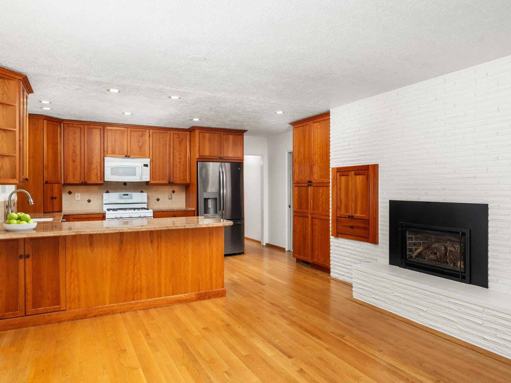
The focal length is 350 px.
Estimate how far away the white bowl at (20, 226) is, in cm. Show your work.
Endpoints: (3, 228), (37, 225)
True size ≈ 30.7 cm
Size in pixels = √((37 − 3)² + (228 − 225)²) = 34 px
Depth = focal length × true size ÷ size in pixels = 350 × 30.7 ÷ 34 = 316.0 cm
